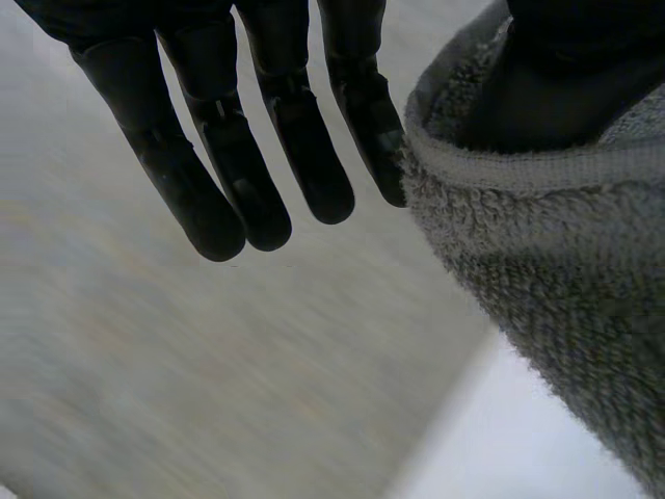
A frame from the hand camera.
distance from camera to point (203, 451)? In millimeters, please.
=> Somewhere near 485 millimeters.
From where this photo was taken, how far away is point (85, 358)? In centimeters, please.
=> That's 48.3 centimeters.
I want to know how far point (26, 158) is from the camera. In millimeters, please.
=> Estimated at 513 millimeters.
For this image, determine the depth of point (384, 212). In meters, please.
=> It's 0.581 meters away.
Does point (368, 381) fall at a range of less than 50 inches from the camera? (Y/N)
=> Y
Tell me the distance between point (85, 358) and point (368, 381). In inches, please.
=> Roughly 13.7 inches.
